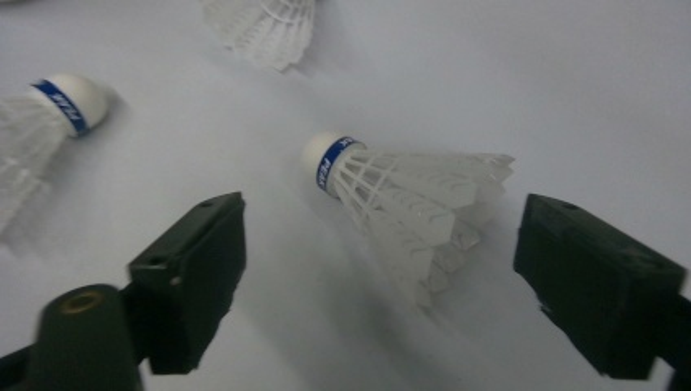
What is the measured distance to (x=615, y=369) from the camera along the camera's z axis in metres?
0.065

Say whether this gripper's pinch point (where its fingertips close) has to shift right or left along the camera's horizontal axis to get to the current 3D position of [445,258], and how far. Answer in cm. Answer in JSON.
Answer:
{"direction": "right", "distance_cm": 3.5}

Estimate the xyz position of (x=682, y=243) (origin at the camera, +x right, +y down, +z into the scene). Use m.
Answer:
(0.154, 0.022, 0.161)

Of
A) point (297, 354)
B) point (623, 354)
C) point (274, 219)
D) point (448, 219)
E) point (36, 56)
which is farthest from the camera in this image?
point (36, 56)

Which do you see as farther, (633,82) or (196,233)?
(633,82)

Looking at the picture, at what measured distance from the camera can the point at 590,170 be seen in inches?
6.85

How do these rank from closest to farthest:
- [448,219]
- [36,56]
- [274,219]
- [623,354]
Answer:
[623,354]
[448,219]
[274,219]
[36,56]

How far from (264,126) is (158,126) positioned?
53 millimetres

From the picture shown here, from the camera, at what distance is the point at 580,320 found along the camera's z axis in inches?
2.86

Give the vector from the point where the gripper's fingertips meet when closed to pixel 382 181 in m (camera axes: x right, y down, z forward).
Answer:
(0.004, -0.011, 0.013)

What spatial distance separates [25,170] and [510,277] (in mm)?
207

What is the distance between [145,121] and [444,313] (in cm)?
16.9

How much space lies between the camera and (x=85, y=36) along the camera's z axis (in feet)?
0.648

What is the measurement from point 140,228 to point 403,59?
158 millimetres

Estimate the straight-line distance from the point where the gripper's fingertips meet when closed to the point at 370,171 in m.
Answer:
0.024

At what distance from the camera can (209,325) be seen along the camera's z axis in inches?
2.88

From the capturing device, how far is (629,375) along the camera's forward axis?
0.215 ft

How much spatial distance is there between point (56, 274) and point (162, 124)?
0.080 m

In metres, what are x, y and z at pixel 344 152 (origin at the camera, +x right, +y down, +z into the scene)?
(0.000, -0.017, 0.141)

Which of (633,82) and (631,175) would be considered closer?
(631,175)

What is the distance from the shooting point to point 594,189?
0.170 meters

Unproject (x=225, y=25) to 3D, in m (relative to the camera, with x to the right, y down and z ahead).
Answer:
(-0.065, -0.093, 0.193)

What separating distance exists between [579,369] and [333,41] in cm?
19.5

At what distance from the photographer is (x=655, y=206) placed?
167mm

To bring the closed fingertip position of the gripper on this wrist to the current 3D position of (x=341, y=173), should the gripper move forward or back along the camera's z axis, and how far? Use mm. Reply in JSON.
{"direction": "forward", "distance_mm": 27}

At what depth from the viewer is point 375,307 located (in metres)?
0.147
